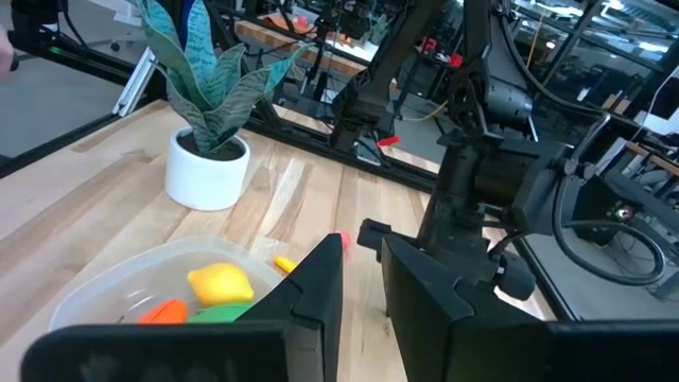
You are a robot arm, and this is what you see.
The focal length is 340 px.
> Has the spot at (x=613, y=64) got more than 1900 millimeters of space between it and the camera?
yes
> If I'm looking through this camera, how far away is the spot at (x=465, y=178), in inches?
13.0 inches
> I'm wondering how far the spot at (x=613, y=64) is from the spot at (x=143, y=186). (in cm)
495.3 centimeters
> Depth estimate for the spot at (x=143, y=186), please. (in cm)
43.7 centimeters
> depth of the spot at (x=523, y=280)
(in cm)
33.3 centimeters
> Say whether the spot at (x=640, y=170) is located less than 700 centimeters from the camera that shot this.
yes
